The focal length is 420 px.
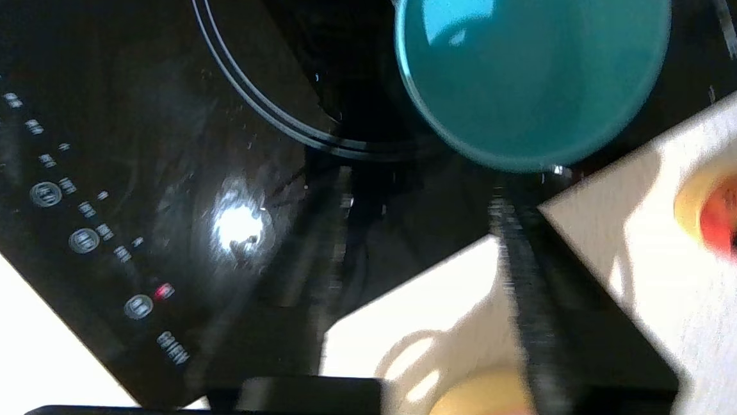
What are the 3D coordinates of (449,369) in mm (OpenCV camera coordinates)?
(54, 108, 275)

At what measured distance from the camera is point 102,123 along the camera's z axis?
0.719 feet

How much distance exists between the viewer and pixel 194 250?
240 mm

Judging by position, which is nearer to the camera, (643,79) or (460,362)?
(643,79)

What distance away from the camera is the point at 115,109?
8.57 inches

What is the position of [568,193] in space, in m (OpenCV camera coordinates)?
(0.118, -0.008, 0.240)

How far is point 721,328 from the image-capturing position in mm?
276

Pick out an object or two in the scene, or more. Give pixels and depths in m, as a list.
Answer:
- yellow bowl [482, 399]: 0.262 m
- light blue bowl [533, 63]: 0.212 m
- black cooktop [130, 128]: 0.221 m

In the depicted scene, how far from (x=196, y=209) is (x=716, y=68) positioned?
30.0 cm

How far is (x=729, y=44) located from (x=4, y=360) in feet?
1.509

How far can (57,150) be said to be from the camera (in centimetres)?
22.2

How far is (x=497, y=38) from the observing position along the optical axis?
20.9 cm

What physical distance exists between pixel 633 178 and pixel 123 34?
29.0 cm

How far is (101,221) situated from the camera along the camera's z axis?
0.233 metres

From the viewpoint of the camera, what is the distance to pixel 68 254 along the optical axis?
0.237 metres

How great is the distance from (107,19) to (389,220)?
0.579 feet

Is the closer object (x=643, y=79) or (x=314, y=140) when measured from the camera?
(x=643, y=79)
